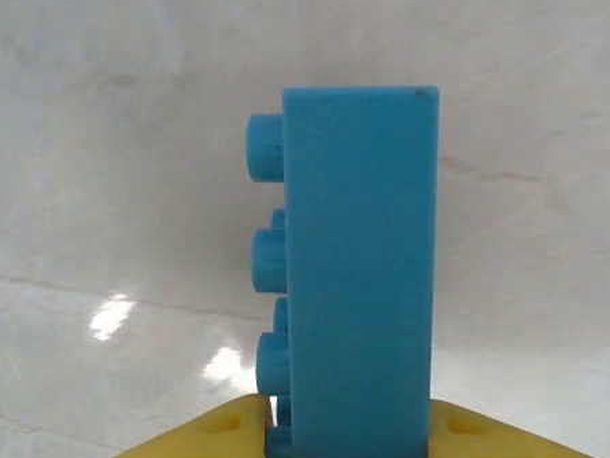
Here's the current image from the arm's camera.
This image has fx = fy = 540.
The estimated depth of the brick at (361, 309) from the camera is 0.07 meters.
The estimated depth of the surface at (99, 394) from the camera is 0.13 meters.
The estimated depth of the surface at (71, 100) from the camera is 0.12 meters.
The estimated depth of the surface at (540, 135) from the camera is 0.12 meters.
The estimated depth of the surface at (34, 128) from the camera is 0.12 meters.
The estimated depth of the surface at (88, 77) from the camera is 0.12 meters.
